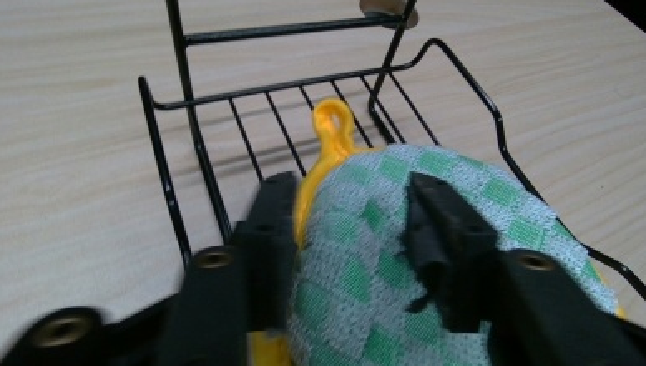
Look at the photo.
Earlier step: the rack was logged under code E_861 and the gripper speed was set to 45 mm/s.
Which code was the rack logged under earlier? The rack was logged under code E_861.
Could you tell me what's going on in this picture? A dark gripper is positioned over a green-and-white checkered item with a yellow edge and loop, next to a black wire rack on a pale wood-grain surface.
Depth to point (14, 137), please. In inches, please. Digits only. 7
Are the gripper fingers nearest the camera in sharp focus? No, they're blurry
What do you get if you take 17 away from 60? 43
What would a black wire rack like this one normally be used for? Holding or storing small items
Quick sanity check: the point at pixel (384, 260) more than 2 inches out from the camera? yes
